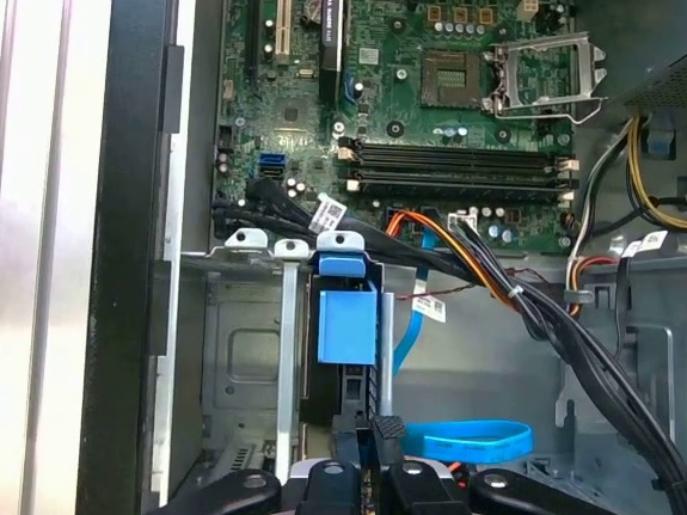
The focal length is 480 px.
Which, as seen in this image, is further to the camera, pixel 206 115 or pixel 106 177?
pixel 206 115

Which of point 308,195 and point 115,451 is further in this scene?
point 308,195

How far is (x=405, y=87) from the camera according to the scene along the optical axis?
327mm

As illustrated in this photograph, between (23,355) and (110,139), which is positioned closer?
(110,139)

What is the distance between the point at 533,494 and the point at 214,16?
0.31 metres

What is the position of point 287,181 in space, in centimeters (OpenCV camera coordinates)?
(-3.7, -5.1, 31.4)

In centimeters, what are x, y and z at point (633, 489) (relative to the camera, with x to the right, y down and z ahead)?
(16.3, 13.0, 26.6)

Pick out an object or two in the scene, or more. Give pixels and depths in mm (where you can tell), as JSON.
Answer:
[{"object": "disk", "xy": [348, 322], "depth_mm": 172}, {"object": "blue flat cable", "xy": [470, 440]}]

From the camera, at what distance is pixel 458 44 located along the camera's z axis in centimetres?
33.1

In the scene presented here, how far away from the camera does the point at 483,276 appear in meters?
0.27

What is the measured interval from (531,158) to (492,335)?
125 millimetres

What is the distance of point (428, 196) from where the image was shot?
12.17 inches

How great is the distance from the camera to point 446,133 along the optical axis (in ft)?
1.05

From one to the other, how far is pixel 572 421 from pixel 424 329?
106mm

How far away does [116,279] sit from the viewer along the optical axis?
0.497 ft

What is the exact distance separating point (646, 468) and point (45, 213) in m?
0.40

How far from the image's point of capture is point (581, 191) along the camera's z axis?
335mm

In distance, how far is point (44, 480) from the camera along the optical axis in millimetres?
308
